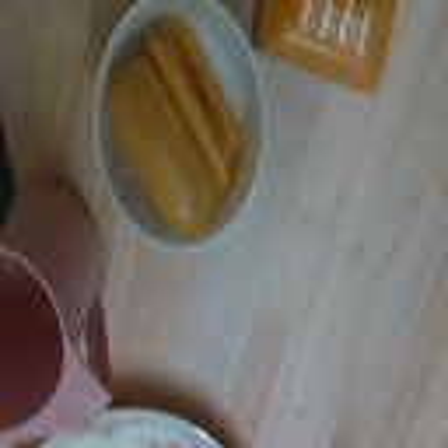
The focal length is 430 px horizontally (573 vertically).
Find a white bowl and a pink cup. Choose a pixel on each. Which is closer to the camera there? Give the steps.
White bowl: pixel (232, 61), depth ~ 32.3 cm
Pink cup: pixel (50, 274), depth ~ 27.3 cm
Compare the depths: 27.3 < 32.3
Answer: pink cup
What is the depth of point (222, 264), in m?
0.35
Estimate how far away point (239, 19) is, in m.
0.32
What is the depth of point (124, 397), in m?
0.37
